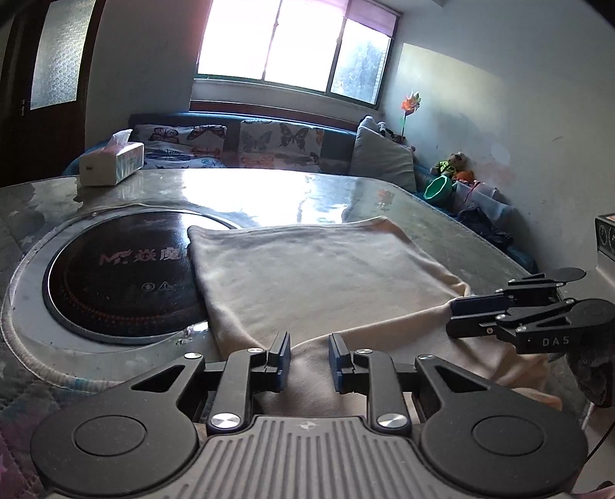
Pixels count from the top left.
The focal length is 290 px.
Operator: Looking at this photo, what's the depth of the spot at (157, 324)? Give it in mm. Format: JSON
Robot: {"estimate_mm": 188}
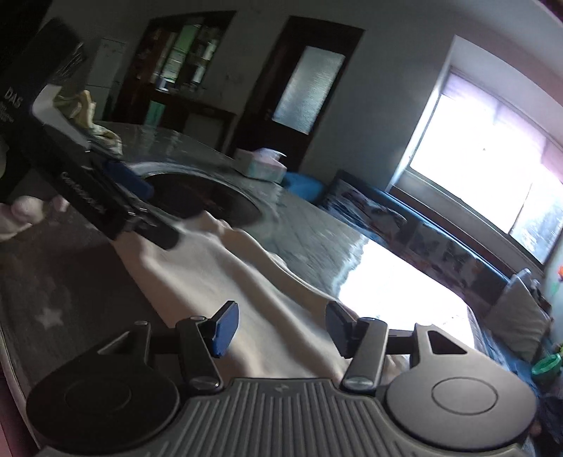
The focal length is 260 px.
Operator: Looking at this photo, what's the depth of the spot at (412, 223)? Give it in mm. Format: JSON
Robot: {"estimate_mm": 1745}
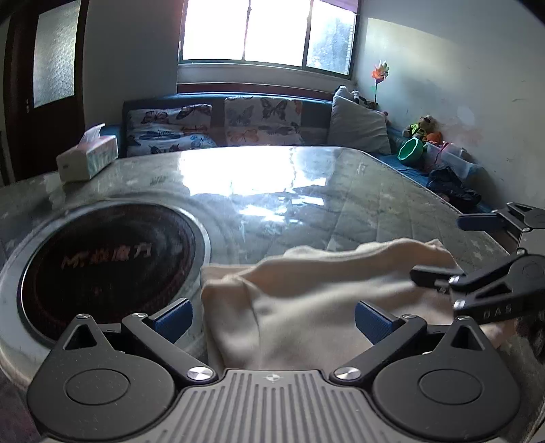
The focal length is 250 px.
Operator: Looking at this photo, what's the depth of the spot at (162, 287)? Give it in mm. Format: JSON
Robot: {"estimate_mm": 207}
